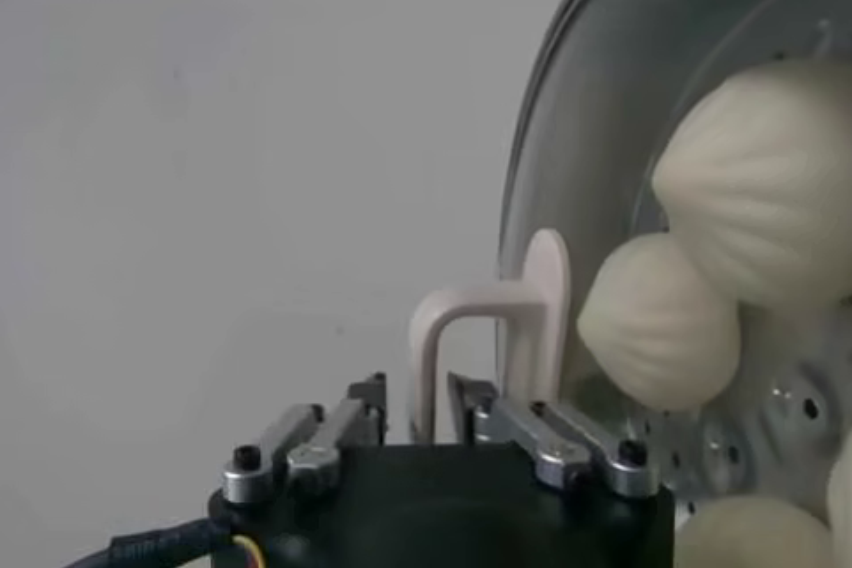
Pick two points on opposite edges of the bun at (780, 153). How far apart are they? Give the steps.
True size ≈ 7.6 cm
Edge pixels: (744, 73), (845, 295)
Size in pixels = √((845 - 744)² + (295 - 73)²) = 244 px
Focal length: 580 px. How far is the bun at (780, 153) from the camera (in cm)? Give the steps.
Depth = focal length × true size / size in pixels = 580 × 7.6 / 244 = 18.1 cm
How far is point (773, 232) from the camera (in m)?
0.175
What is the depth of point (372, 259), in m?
0.524
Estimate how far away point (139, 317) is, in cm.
52.4
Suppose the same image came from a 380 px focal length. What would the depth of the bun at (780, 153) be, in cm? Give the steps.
Depth = focal length × true size / size in pixels = 380 × 7.6 / 244 = 11.8 cm
